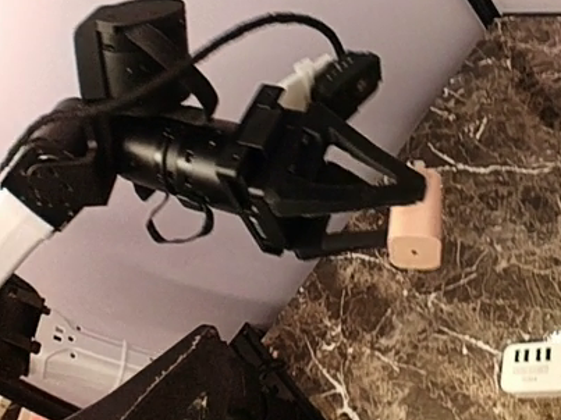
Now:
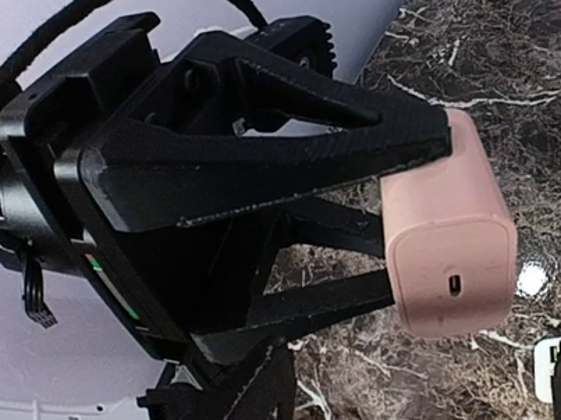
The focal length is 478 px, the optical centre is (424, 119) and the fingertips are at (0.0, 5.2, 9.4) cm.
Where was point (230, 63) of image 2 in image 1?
[326, 130]
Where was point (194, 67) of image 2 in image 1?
[308, 134]
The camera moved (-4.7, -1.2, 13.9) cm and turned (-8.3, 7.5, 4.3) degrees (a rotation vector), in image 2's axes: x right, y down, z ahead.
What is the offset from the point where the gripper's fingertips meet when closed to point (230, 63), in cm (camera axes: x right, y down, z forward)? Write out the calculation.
Same point in image 1: (326, 130)
Lens distortion: too large to triangulate
Depth ~ 12.5 cm
Right of the camera ~ -5.4 cm
Down from the camera ~ -1.6 cm
Offset = (right, down, depth) - fingertips = (-5.4, -1.6, 12.5) - (0.0, 5.2, 9.4) = (-5.4, -6.8, 3.1) cm
Is that point where the fingertips would close? no
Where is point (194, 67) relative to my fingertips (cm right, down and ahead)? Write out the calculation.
Same point in image 1: (308, 134)
Lens distortion: too large to triangulate
Depth ~ 11.9 cm
Right of the camera ~ -6.2 cm
Down from the camera ~ -1.4 cm
Offset = (right, down, depth) - fingertips = (-6.2, -1.4, 11.9) - (0.0, 5.2, 9.4) = (-6.2, -6.6, 2.5) cm
Is that point where the fingertips would close? no
